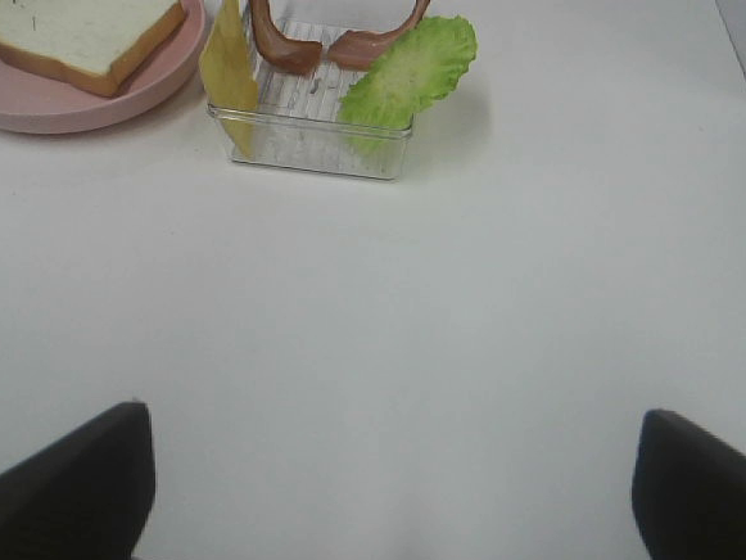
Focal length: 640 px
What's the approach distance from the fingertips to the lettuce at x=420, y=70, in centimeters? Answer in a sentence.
The approach depth from the fingertips to the lettuce at x=420, y=70 is about 34.9 centimeters.
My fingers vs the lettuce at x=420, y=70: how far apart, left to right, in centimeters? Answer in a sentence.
Measured left/right from the fingertips, the lettuce at x=420, y=70 sits 2.1 centimeters to the right.
